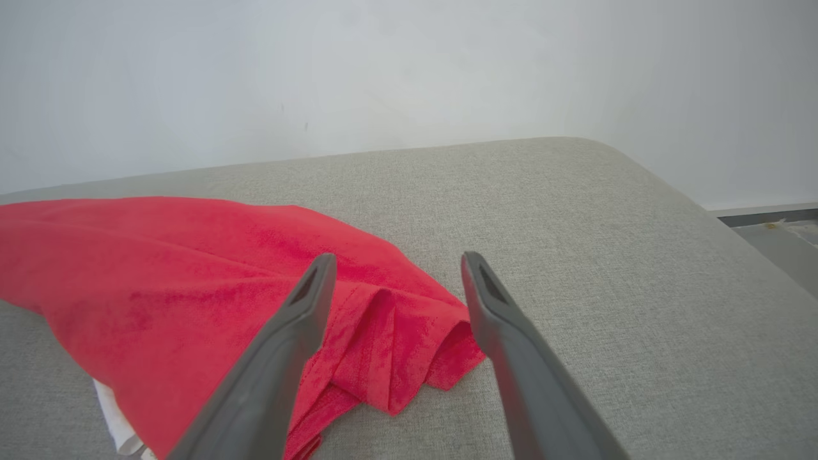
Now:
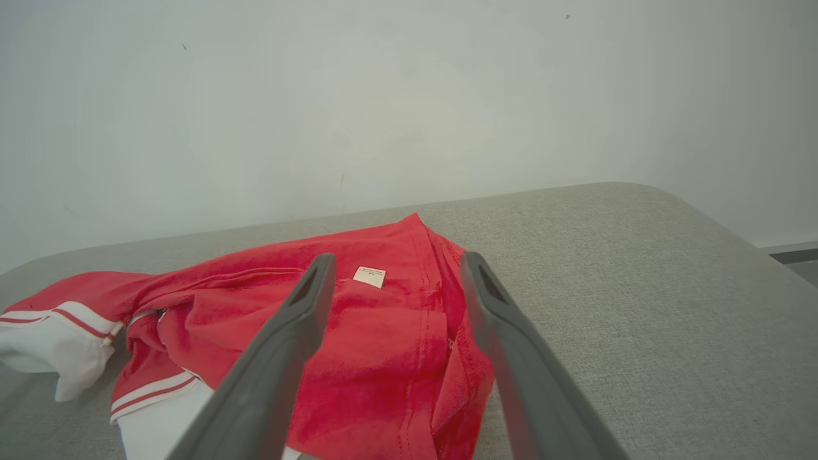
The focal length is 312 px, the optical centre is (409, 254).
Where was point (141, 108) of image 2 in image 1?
[88, 39]
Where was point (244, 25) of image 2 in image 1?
out of view
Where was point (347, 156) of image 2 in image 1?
[309, 101]
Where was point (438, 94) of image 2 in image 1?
[401, 39]
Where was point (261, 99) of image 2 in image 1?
[218, 34]
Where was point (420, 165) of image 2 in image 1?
[384, 113]
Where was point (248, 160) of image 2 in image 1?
[205, 100]
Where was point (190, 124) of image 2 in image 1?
[141, 59]
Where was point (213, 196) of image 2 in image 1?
[168, 139]
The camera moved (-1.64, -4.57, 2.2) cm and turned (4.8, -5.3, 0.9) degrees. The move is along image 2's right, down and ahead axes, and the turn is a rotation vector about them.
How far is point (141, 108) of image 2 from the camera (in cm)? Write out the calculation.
In image 1: (88, 39)
Lens distortion: too large to triangulate
Depth ≈ 51.2 cm
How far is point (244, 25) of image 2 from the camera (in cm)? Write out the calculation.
In image 1: out of view, so can't triangulate
Depth ≈ 44.9 cm
